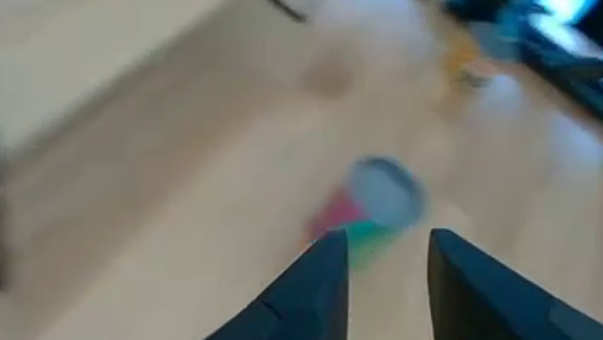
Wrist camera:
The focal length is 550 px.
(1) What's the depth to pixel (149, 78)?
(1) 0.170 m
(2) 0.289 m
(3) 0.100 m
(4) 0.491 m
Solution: (4)
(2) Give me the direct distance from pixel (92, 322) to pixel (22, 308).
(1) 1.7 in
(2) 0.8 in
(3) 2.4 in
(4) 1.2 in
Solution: (1)
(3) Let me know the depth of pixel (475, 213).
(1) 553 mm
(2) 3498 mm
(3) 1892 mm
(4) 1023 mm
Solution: (1)
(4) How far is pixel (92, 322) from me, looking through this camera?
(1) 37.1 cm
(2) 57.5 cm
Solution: (1)
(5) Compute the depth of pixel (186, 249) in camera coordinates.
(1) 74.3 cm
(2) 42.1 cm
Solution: (2)
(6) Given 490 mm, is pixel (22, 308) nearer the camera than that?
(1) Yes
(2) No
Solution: (1)
